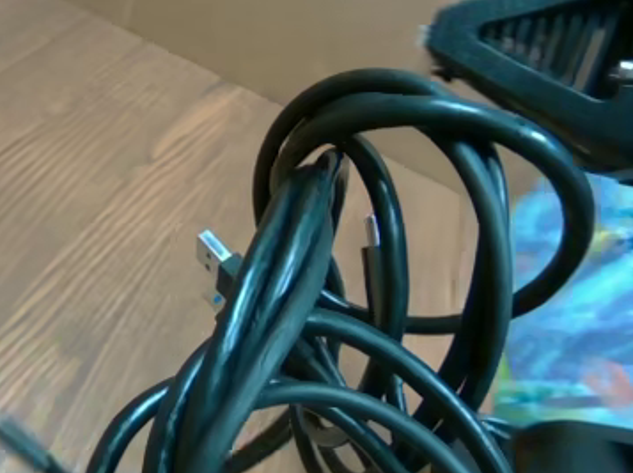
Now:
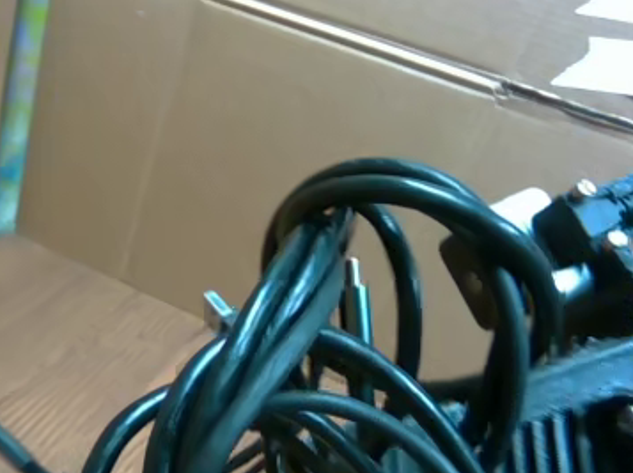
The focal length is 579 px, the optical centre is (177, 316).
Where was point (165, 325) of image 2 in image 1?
[178, 78]
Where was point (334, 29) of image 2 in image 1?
out of view
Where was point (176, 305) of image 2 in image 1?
[189, 58]
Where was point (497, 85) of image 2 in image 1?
out of view
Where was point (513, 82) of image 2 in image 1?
out of view
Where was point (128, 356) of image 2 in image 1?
[139, 109]
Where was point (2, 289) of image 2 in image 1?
out of view
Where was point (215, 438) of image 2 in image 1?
on the gripper
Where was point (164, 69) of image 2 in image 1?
out of view
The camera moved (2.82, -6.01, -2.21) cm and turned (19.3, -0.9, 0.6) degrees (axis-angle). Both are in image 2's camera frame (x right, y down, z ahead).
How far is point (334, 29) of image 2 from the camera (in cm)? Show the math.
Match in image 1: out of view, so can't triangulate
Estimated depth: about 69.0 cm
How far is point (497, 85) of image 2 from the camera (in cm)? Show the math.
Match in image 1: out of view, so can't triangulate
Estimated depth: about 65.2 cm
